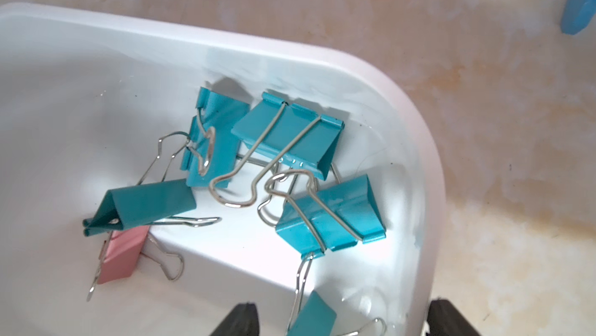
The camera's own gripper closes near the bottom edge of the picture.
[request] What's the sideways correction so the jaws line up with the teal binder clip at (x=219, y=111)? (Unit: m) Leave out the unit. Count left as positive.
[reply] +0.074
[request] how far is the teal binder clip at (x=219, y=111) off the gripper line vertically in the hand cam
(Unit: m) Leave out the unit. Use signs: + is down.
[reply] -0.036
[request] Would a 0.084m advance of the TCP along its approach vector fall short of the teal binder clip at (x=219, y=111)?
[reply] Yes.
